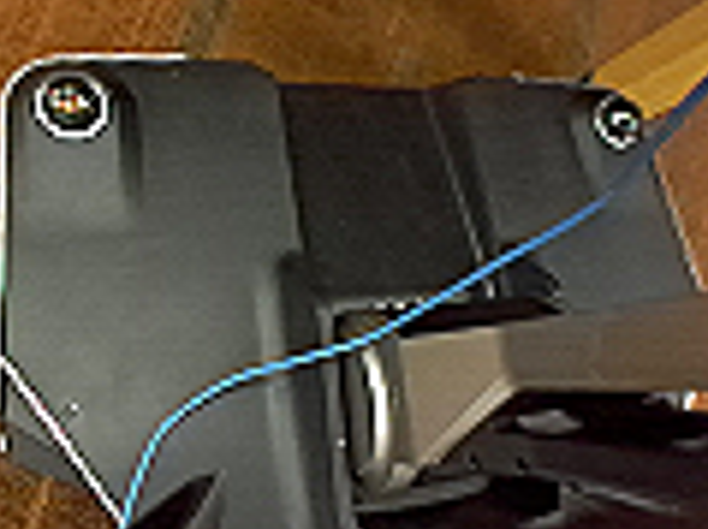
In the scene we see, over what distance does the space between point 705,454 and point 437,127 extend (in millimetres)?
412

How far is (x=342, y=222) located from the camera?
483 millimetres

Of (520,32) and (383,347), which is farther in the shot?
(520,32)

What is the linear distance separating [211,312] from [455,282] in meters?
0.232

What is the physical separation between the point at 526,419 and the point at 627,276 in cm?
32.6

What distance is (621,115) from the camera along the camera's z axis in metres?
0.608

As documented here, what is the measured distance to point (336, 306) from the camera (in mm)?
445

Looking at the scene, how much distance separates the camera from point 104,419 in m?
0.342

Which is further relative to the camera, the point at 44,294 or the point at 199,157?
the point at 199,157

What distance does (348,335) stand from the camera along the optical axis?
40.3cm

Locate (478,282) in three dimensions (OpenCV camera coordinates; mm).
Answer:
(113, 17, 513)

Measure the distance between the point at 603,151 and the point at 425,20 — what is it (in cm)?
43.8

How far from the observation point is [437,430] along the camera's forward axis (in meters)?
0.345

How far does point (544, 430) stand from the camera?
0.955 feet

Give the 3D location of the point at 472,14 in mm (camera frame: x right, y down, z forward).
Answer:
(197, -421, 939)

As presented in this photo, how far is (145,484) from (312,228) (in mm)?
238

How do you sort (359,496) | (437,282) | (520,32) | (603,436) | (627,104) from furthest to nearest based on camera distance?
1. (520,32)
2. (627,104)
3. (437,282)
4. (359,496)
5. (603,436)

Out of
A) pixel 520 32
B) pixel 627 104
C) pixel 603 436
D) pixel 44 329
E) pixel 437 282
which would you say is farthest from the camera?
pixel 520 32

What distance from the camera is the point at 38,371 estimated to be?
33.9 centimetres

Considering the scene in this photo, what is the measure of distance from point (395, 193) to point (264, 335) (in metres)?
0.206

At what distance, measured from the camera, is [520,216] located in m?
0.534

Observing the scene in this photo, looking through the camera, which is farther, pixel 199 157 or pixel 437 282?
pixel 437 282

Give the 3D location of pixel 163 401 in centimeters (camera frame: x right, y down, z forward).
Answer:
(-13.0, 9.3, 35.7)
